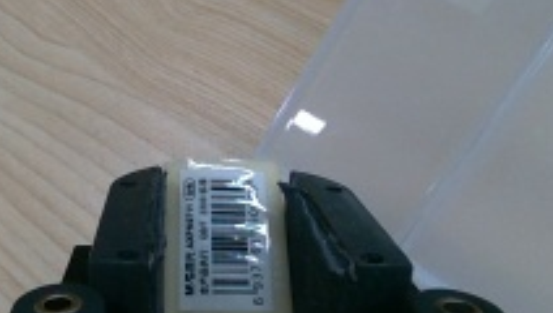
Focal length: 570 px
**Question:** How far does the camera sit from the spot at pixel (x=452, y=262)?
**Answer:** 14.6 cm

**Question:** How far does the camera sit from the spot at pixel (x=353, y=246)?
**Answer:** 7.9 cm

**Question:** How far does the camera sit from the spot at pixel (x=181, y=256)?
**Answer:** 9.2 cm

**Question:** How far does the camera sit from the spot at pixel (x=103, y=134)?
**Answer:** 17.4 cm

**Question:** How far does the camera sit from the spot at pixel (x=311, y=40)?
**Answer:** 21.2 cm

